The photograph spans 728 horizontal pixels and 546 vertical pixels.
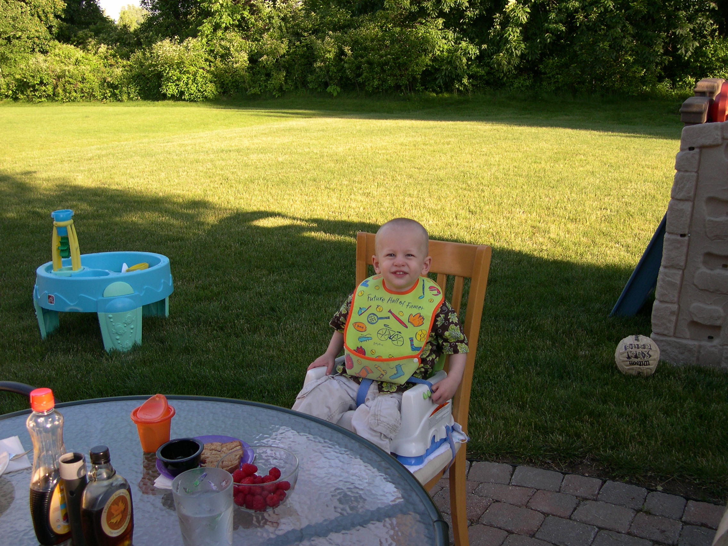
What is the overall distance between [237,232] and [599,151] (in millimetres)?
8099

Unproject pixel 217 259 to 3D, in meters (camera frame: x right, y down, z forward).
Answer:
(-1.42, -0.13, 5.94)

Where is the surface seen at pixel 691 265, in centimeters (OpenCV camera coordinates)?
(194, -5, 362)

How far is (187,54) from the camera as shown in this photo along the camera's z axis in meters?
28.6

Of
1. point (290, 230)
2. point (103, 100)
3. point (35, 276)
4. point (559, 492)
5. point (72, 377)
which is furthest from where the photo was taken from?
point (103, 100)

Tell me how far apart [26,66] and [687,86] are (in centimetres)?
2885

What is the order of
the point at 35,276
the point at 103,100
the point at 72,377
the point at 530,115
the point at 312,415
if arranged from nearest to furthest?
the point at 312,415 → the point at 72,377 → the point at 35,276 → the point at 530,115 → the point at 103,100

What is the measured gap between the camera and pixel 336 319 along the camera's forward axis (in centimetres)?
240

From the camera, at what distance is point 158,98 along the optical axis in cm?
2936

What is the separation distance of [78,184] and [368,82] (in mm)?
17670

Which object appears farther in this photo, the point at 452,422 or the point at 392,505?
the point at 452,422

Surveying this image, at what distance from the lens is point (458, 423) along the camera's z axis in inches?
88.0

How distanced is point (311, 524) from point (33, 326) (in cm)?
385

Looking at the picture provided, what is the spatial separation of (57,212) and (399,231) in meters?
2.72

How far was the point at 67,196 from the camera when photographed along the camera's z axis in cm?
899

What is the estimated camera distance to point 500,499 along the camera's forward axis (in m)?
2.58

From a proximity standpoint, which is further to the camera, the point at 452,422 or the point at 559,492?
the point at 559,492

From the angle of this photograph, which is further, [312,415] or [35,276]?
[35,276]

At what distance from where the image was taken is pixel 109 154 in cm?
1325

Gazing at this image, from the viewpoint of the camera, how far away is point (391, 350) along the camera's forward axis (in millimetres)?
2189

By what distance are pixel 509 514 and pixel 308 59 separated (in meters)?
27.3

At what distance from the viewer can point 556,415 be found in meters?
3.13

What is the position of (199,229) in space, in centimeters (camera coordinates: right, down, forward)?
(-190, -50, 706)
